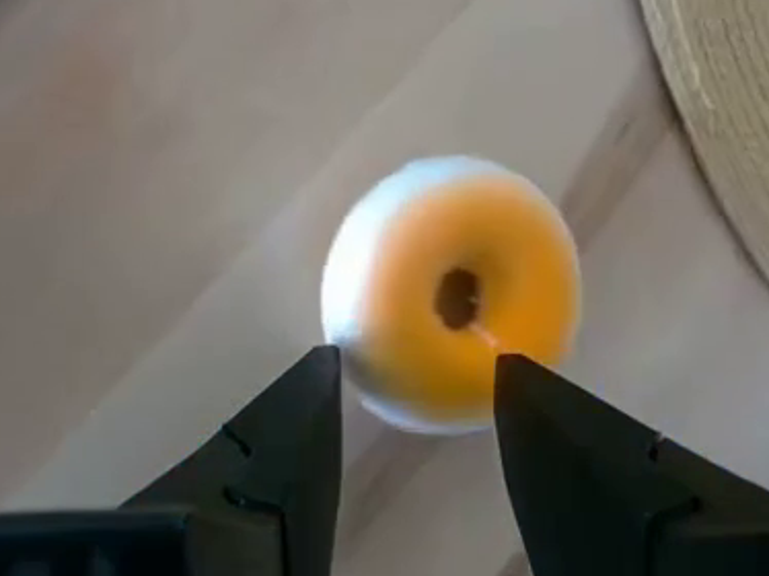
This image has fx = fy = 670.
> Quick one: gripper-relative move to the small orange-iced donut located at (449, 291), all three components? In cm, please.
Right: 0.5 cm, up: 0.9 cm, forward: 1.6 cm.
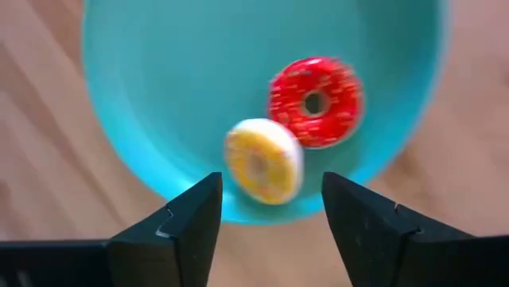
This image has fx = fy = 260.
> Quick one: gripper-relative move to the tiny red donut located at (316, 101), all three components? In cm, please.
Right: 2.3 cm, up: 2.7 cm, forward: 4.1 cm.
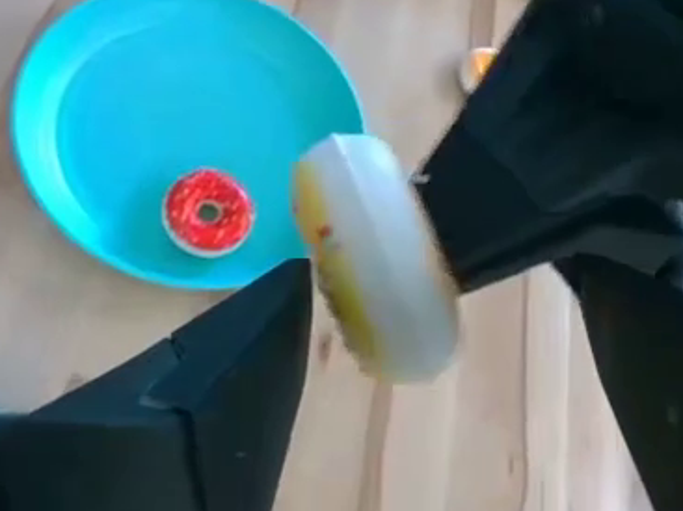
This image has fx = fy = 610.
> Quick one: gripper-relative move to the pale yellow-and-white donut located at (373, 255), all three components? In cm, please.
Left: 1.5 cm, up: 1.3 cm, back: 1.2 cm.
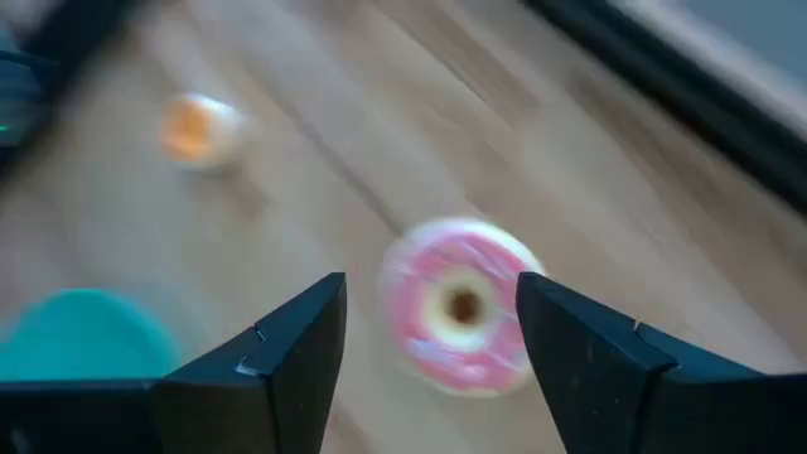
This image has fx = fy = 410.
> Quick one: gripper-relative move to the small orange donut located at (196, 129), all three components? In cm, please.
Left: 15.5 cm, up: 1.7 cm, forward: 19.6 cm.
